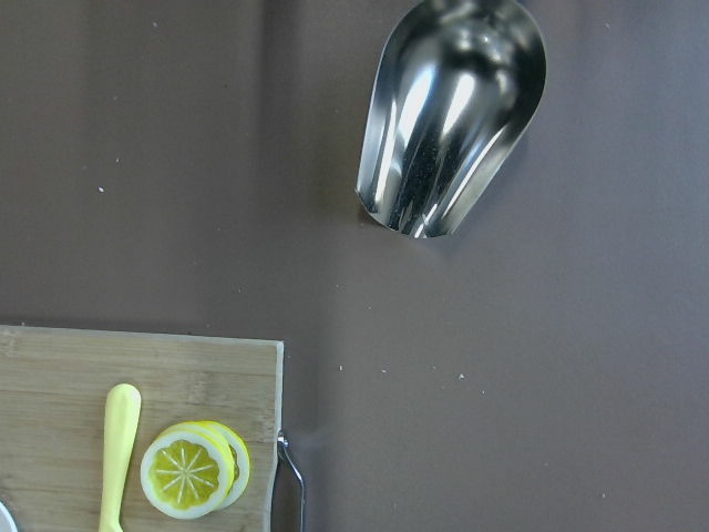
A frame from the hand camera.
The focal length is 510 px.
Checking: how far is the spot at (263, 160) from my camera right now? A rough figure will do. Roughly 348 millimetres.
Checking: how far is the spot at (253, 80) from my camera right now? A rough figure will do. Roughly 347 millimetres.
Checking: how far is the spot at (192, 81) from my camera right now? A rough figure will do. Roughly 350 millimetres.
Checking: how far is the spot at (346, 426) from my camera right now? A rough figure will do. Roughly 349 millimetres.
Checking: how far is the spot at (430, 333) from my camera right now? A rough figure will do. Roughly 344 millimetres.
